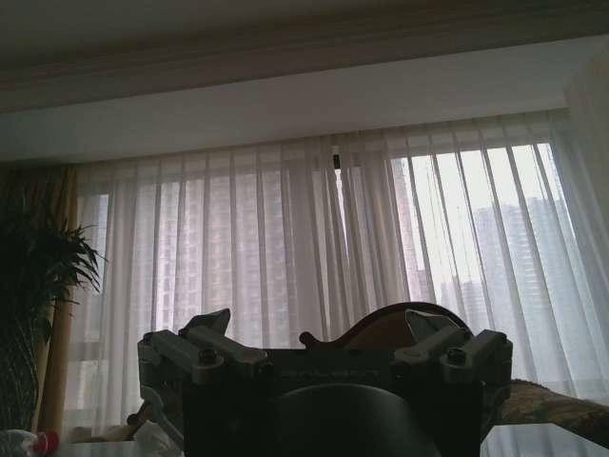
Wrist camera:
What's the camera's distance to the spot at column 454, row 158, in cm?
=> 263.4
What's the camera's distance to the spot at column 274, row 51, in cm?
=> 190.1
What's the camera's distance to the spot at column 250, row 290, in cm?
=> 250.2
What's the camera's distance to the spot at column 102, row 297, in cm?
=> 262.9
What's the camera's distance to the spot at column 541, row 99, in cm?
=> 227.0
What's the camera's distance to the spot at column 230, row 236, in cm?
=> 262.6
